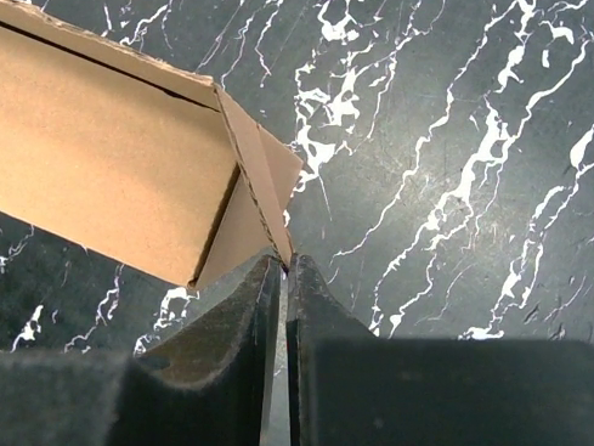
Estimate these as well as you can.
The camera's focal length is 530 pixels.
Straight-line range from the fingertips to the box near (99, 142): 0.080 meters.
